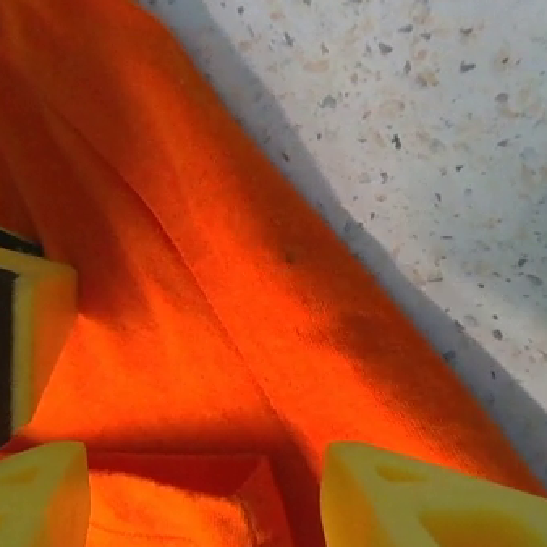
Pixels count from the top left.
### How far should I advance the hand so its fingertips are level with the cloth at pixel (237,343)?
Still 0.044 metres.

